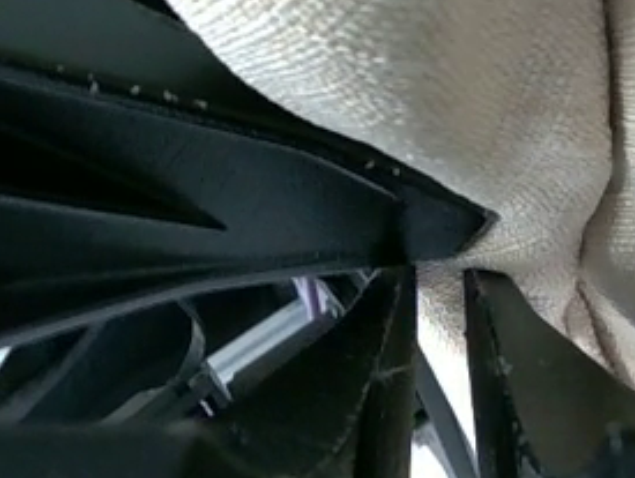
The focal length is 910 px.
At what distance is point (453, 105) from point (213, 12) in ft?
0.094

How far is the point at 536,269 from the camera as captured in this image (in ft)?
0.462

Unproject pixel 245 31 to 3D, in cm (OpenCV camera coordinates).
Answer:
(-0.7, -2.0, 8.7)

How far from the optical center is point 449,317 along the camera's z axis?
0.152 meters

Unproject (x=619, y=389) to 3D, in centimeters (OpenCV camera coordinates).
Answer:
(3.0, 1.5, 8.8)

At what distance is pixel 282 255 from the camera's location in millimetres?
130

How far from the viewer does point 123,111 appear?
0.343 feet

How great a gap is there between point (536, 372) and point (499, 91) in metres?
0.031

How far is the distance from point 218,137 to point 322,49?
0.029m

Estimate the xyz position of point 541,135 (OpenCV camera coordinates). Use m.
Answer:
(0.028, -0.013, 0.108)

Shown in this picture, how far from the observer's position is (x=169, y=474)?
40mm

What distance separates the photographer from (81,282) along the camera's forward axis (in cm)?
13.4

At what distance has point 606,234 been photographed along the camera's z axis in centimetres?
13.0

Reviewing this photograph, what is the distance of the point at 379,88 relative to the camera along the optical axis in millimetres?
94

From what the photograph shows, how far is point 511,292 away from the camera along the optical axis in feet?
0.411
